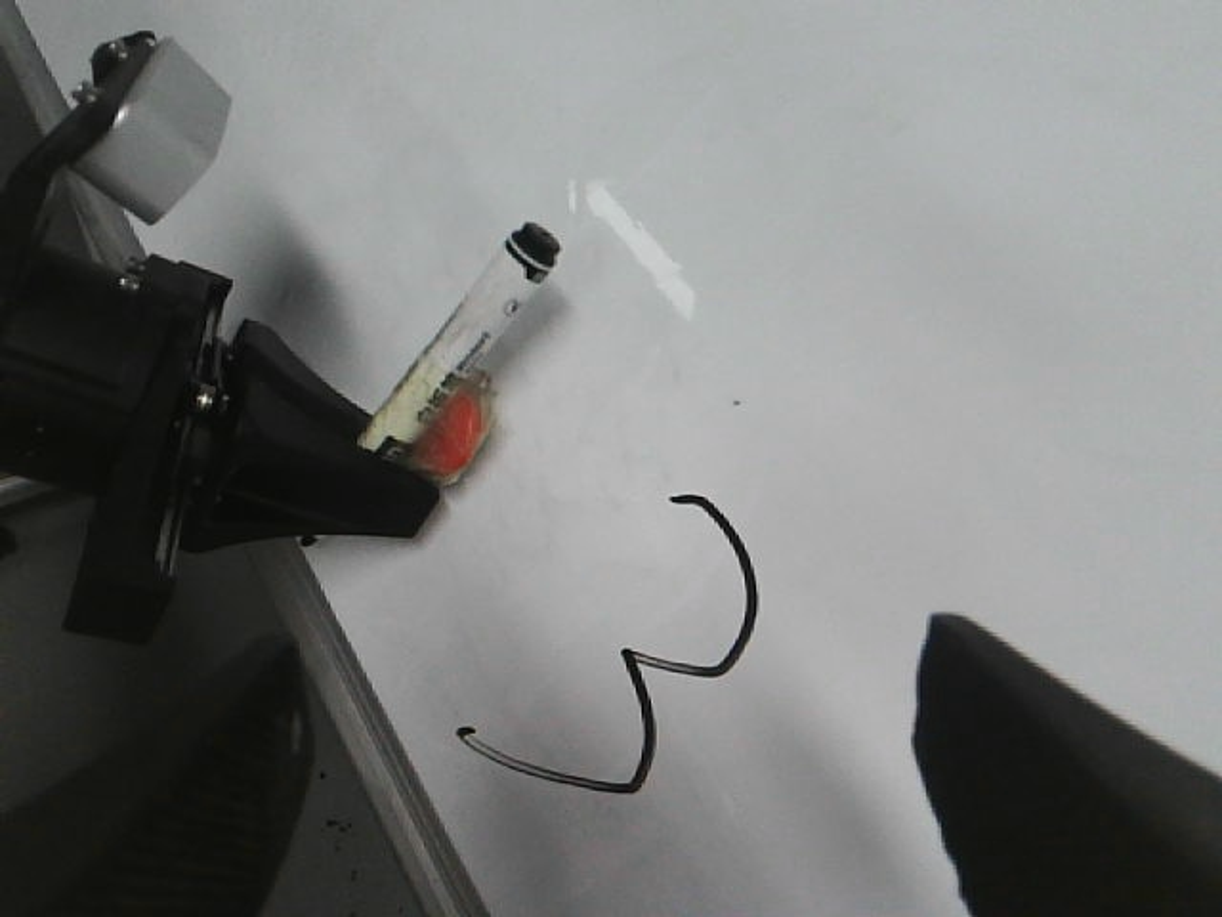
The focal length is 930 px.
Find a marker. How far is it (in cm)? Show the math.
Location: (443, 371)
Opposite edges: (381, 455), (549, 233)
Size in the image = sqrt((549 - 381)**2 + (455 - 233)**2) = 278 px
True size ~ 8.7 cm
Depth = focal length * true size / size in the image = 930 * 8.7 / 278 = 29.1 cm
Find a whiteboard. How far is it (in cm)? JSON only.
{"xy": [884, 291], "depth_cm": 26.0}
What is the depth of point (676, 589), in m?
0.280
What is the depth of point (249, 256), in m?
0.391
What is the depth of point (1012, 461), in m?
0.239
